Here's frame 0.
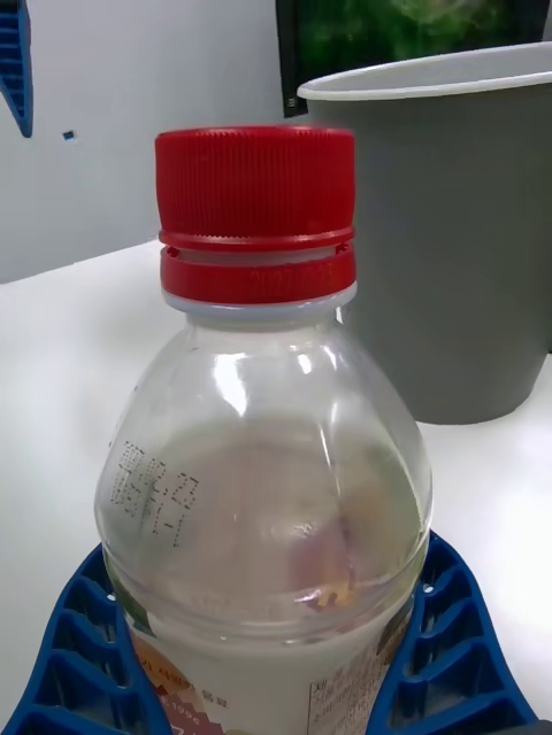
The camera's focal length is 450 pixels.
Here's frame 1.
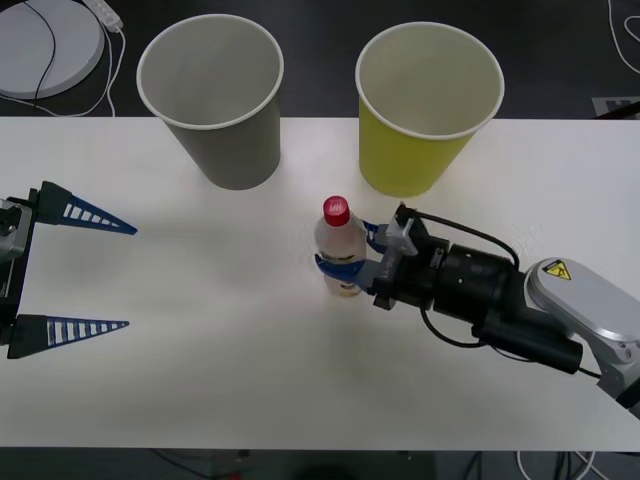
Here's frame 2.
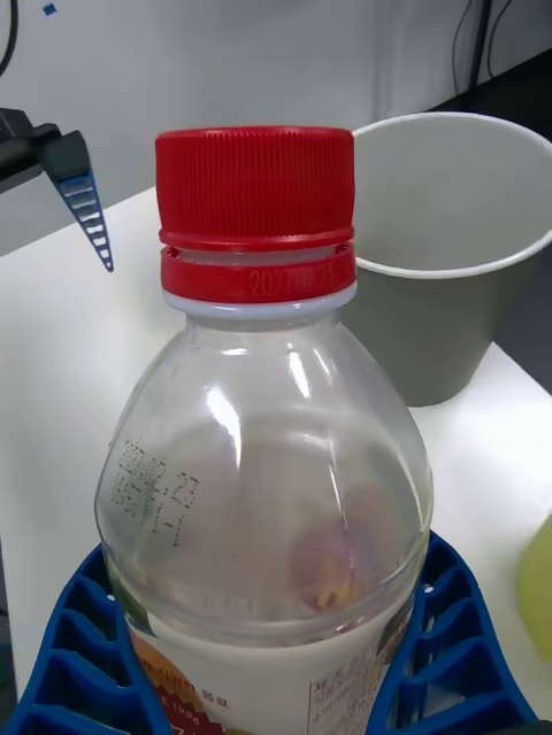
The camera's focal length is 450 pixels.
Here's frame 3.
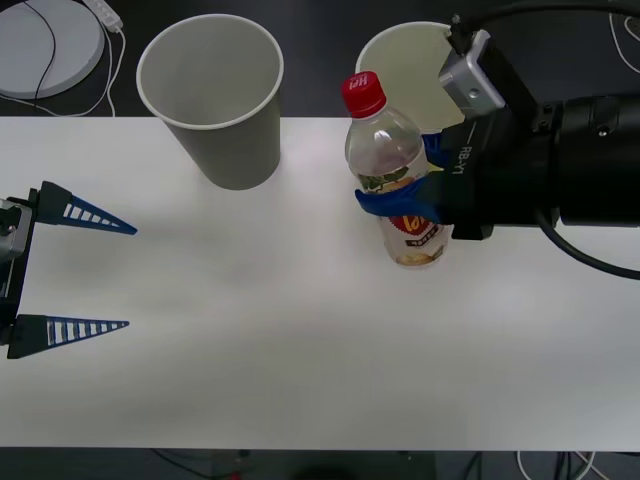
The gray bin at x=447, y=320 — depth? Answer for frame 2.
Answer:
around 0.35 m
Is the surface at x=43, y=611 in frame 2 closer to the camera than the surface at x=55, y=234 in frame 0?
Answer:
yep
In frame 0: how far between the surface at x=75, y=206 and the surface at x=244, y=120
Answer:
around 0.64 m
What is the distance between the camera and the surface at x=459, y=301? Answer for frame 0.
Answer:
around 0.28 m
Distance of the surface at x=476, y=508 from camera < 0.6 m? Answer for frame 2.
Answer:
yep
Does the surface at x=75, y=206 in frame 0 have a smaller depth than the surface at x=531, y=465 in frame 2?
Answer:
nope
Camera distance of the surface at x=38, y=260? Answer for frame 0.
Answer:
around 1.45 m
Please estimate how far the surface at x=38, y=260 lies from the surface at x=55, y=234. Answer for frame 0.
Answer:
around 0.10 m
